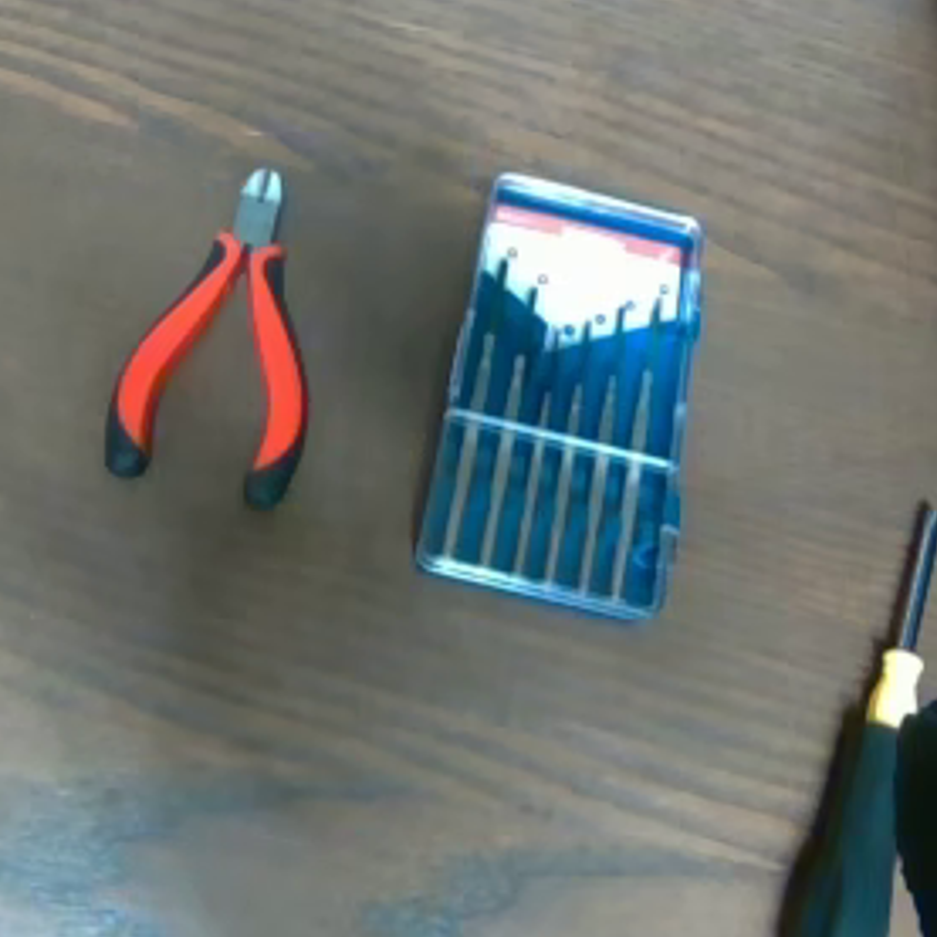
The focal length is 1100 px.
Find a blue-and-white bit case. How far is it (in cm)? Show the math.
Position in the image: (559, 397)
Endpoints: (449, 372), (685, 419)
Span in the image = √((685 - 449)² + (419 - 372)²) = 241 px
Real span ≈ 7.3 cm
Depth = focal length · real span / span in the image = 1100 · 7.3 / 241 = 33.3 cm
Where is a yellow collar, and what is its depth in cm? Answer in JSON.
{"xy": [901, 671], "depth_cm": 31.0}
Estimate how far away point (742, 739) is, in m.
0.306
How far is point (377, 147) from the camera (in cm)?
37.1
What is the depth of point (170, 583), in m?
0.306
